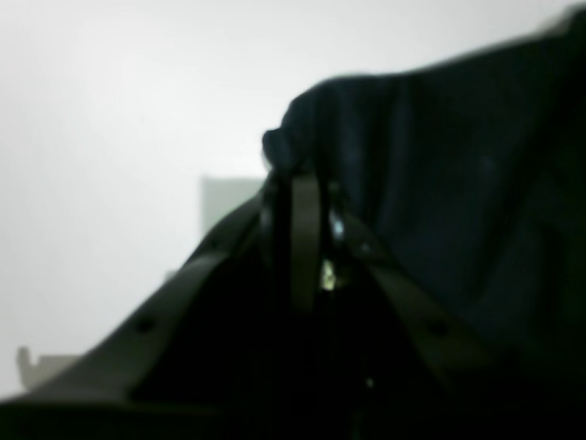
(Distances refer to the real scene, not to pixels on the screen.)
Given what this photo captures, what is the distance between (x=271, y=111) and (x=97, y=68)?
0.084m

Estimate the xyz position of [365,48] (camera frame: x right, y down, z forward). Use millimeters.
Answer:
(36, -84, 163)

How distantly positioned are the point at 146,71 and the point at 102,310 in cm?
12.0

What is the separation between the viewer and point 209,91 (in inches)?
6.39

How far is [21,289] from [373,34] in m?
0.215

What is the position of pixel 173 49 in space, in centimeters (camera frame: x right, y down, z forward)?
(-5.7, -8.2, 16.0)

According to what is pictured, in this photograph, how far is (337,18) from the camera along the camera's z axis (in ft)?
0.528

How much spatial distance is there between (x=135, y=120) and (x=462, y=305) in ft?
0.570

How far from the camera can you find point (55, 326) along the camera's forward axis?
6.62 inches

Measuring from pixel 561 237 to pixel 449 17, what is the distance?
0.379ft

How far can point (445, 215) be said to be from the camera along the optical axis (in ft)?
0.471

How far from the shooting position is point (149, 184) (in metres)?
0.164

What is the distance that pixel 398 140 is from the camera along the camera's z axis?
0.466 ft

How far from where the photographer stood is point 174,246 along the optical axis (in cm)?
17.0

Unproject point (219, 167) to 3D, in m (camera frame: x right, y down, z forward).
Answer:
(-0.037, -0.026, 0.167)

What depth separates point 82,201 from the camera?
0.162 meters

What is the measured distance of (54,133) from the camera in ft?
0.522

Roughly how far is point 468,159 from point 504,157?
0.015 metres
